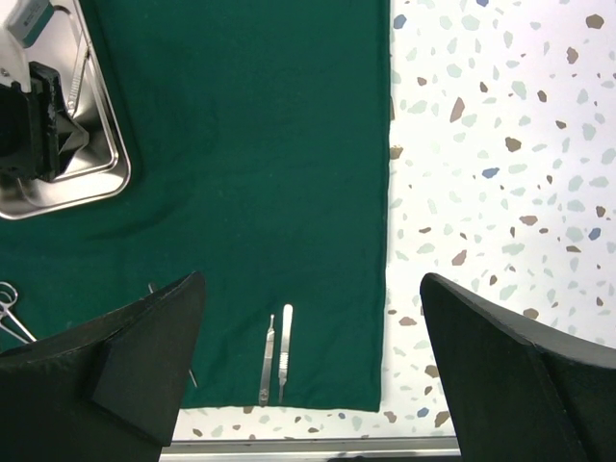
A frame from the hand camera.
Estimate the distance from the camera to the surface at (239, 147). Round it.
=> Somewhere near 16 inches.
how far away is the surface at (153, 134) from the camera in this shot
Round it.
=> The camera is 16 inches from the surface at (153, 134).
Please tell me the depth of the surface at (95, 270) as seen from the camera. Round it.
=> 17 inches, roughly.
